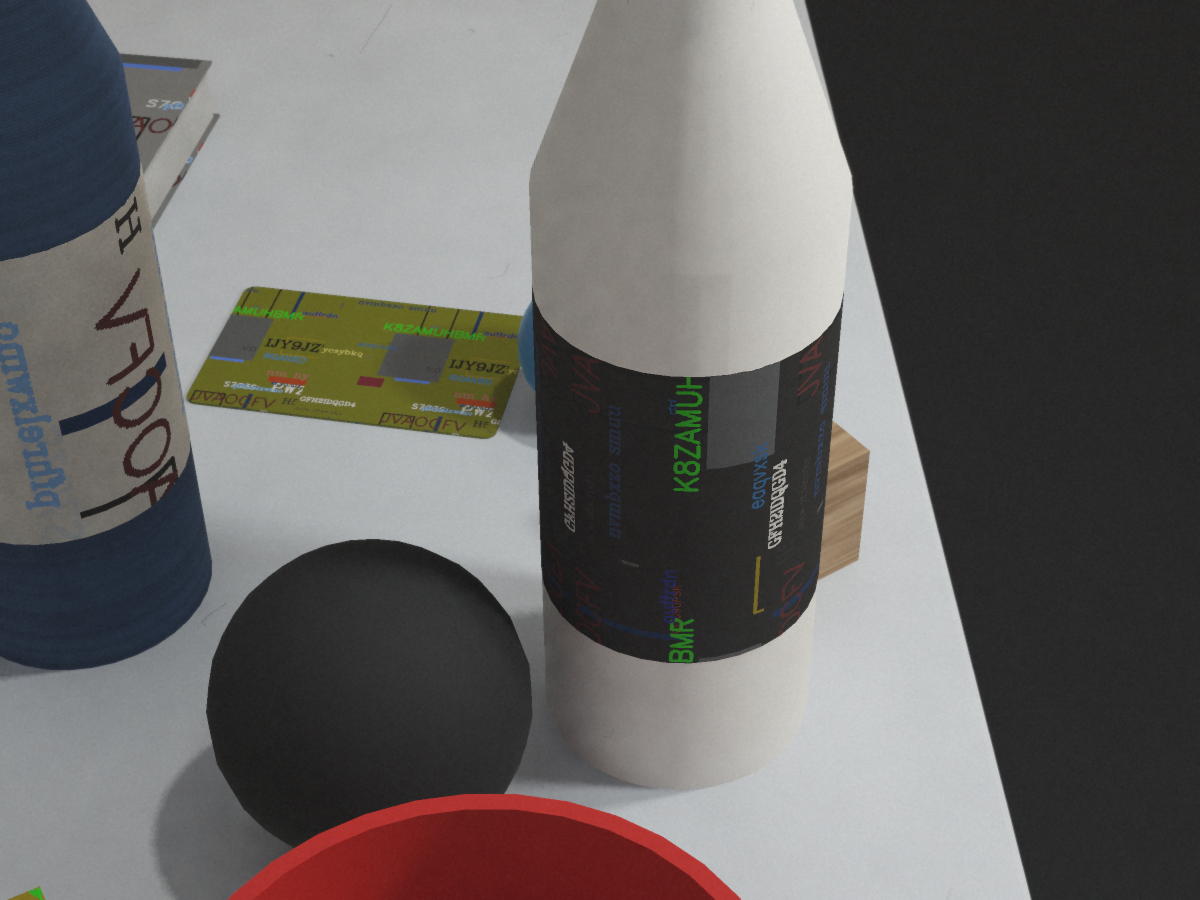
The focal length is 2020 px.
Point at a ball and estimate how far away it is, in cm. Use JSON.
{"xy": [366, 688], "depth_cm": 38.4}
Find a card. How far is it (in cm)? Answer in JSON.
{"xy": [363, 362], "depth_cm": 55.7}
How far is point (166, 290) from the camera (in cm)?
58.4
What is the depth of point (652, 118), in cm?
34.4
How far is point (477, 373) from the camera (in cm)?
55.3
